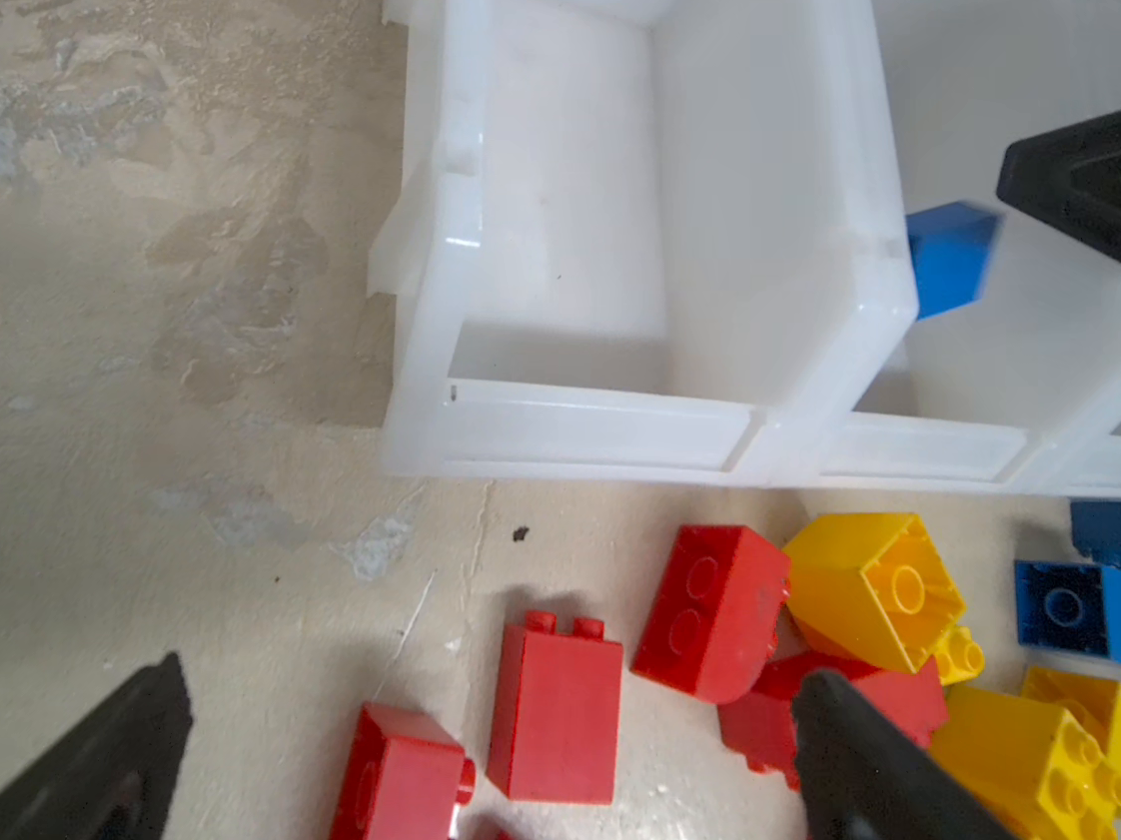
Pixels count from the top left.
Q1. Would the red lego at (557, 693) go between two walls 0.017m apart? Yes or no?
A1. no

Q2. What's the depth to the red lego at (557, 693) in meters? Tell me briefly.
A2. Roughly 0.183m from the viewpoint.

